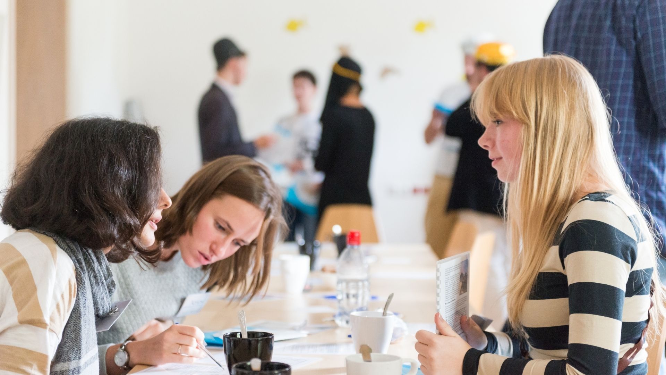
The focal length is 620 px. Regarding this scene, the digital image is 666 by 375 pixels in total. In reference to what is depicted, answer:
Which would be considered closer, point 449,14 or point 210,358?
point 210,358

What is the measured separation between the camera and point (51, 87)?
337cm

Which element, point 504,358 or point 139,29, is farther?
point 139,29

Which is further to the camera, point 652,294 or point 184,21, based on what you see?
point 184,21

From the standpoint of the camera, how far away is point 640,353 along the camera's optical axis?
1.00 m

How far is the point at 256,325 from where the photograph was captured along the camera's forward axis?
136cm

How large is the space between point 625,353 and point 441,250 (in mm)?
2781

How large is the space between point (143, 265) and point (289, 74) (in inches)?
140

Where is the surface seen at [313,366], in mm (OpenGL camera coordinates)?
(-32, -301, -1043)

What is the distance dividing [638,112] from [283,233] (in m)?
1.06

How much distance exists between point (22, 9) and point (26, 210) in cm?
280

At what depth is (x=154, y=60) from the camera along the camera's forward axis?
484 cm

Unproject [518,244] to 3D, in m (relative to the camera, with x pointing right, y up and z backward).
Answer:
(0.35, -0.11, -1.18)

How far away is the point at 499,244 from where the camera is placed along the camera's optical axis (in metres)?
3.09

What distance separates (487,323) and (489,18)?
4.05 m

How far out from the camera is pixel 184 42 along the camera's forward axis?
4836 millimetres

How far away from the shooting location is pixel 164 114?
4.86 metres

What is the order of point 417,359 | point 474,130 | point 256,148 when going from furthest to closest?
point 256,148, point 474,130, point 417,359

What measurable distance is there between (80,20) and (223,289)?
8.50 ft

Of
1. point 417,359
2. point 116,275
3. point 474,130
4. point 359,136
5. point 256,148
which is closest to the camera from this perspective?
point 417,359

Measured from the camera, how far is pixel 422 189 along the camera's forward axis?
191 inches

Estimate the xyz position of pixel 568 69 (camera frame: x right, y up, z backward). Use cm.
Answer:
(39, 20, -103)

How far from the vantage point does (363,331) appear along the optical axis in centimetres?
104
